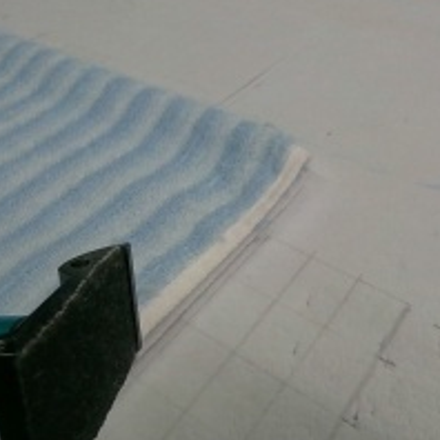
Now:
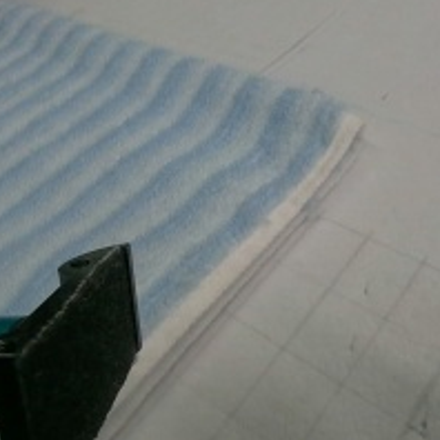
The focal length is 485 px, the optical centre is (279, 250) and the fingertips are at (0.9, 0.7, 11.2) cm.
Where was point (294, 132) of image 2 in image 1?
[248, 161]
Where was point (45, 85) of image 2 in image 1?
[9, 104]
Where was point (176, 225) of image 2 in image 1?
[138, 239]
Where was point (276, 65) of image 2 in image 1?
[231, 100]
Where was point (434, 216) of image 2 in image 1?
[369, 240]
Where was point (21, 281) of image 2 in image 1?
out of view
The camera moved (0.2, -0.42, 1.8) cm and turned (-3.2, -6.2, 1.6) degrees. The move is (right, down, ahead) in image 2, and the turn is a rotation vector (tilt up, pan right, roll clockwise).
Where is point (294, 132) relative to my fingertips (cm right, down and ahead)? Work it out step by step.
Same point in image 1: (248, 161)
Lens distortion: small
Without the rotation = (248, 161) rotated by (3.2, 6.2, -1.6) degrees = (298, 133)
Disparity in x = 298 - 294 = 4 px, too small to triangulate
Estimated depth ≈ 19.6 cm
Right of the camera = (x - centre x) * depth / focal length = (294 - 279) * 19.6 / 485 = 0.6 cm
Down from the camera = (y - centre y) * depth / focal length = (132 - 250) * 19.6 / 485 = -4.8 cm
Offset = (right, down, depth) - fingertips = (0.6, -4.8, 19.6) - (0.9, 0.7, 11.2) = (-0.3, -5.5, 8.4) cm
If I closed now, would that point be between the fingertips? no
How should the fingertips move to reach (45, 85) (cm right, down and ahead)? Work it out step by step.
Same point in image 1: (9, 104)
Lens distortion: small
Without the rotation = (9, 104) rotated by (3.2, 6.2, -1.6) degrees = (66, 89)
Disparity in x = 66 - 45 = 21 px
Pixels from centre = 66 - 279 = -213 px
Depth = (focal length * move right - pixels from centre * move ahead) / disparity = (485 * 0.2 - (-213) * 1.8) / 21 = (97 - (-383.4)) / 21 = 480.4 / 21 = 22.9 cm
Right of the camera = (x - centre x) * depth / focal length = (45 - 279) * 22.9 / 485 = -11.0 cm
Down from the camera = (y - centre y) * depth / focal length = (85 - 250) * 22.9 / 485 = -7.8 cm
Offset = (right, down, depth) - fingertips = (-11.0, -7.8, 22.9) - (0.9, 0.7, 11.2) = (-11.9, -8.5, 11.7) cm
If I closed now, would that point be between the fingertips? no
